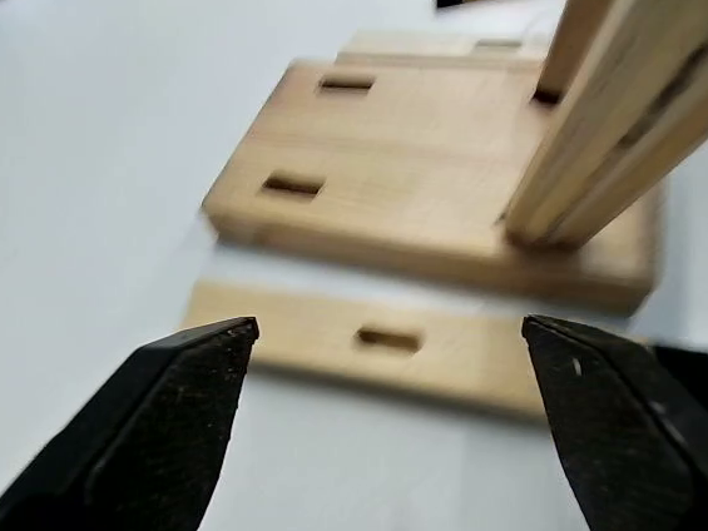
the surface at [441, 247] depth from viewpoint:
7.3in
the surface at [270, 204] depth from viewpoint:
8.8in
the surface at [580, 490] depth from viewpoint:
2.6in
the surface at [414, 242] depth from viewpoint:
7.5in
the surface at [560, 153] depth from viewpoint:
5.0in
